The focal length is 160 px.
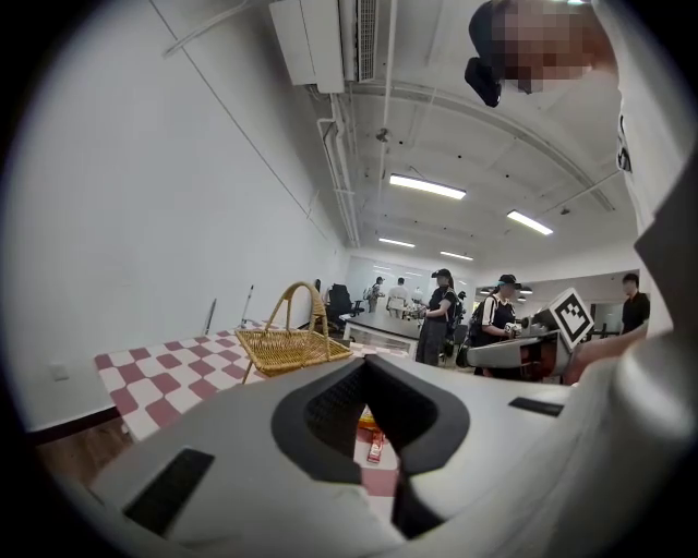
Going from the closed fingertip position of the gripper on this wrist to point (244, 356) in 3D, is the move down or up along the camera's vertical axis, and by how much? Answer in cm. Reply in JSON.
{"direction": "down", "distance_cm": 26.4}

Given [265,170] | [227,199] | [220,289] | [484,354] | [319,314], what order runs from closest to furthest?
[484,354], [319,314], [227,199], [220,289], [265,170]

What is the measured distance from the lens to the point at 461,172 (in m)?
2.491

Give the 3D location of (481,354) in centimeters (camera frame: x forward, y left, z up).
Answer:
(17.7, -15.9, -10.7)

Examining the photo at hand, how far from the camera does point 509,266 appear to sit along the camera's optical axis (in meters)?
3.863

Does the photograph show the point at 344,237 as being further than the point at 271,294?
Yes

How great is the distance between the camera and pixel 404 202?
3964 millimetres

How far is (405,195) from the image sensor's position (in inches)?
145.60

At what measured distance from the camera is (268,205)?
62.57 inches

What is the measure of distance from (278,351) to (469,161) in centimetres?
349.2

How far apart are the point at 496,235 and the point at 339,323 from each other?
16.154 feet

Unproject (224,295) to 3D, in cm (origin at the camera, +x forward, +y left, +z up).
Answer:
(122.2, 123.2, -19.4)

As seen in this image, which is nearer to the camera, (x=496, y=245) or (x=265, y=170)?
(x=265, y=170)

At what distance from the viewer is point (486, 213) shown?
3269 millimetres

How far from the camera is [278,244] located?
1.973 m

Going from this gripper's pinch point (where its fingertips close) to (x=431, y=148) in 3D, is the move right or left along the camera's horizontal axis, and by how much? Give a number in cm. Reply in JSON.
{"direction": "right", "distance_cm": 115.9}

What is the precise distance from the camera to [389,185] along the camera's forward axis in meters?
3.487

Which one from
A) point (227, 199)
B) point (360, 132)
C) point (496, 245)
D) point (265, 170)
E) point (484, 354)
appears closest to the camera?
point (484, 354)

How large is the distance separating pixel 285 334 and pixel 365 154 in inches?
134.62

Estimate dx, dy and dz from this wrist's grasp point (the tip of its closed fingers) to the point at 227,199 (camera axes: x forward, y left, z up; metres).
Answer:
(0.929, 1.081, 0.652)

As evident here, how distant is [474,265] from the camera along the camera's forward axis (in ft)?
15.702

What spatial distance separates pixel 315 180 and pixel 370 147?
3.829 ft

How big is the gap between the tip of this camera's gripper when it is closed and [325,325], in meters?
0.179

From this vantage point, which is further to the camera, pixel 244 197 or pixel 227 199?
pixel 244 197

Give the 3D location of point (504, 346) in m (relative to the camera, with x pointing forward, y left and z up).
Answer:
(0.163, -0.186, -0.093)

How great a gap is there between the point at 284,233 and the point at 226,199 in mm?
1011

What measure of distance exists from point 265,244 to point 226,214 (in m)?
0.650
